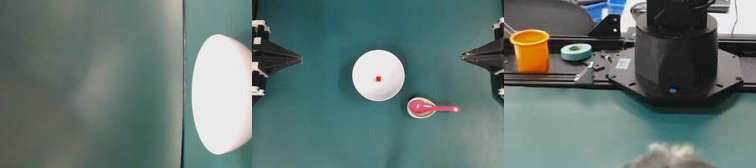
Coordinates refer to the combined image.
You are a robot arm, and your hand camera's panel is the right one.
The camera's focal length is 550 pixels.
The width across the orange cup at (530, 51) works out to 54 mm.
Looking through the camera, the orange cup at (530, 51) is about 870 mm away.
